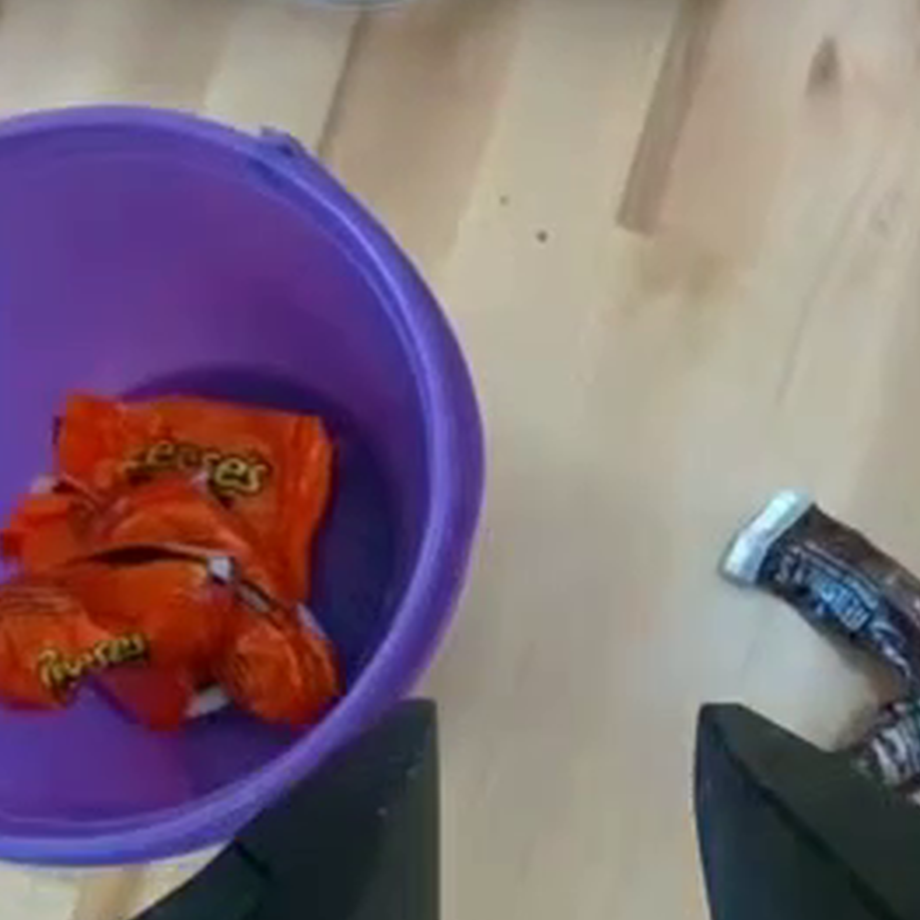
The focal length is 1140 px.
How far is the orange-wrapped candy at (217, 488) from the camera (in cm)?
32.2
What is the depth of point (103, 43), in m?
0.352
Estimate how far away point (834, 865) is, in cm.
7.4
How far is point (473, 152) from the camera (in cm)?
34.4
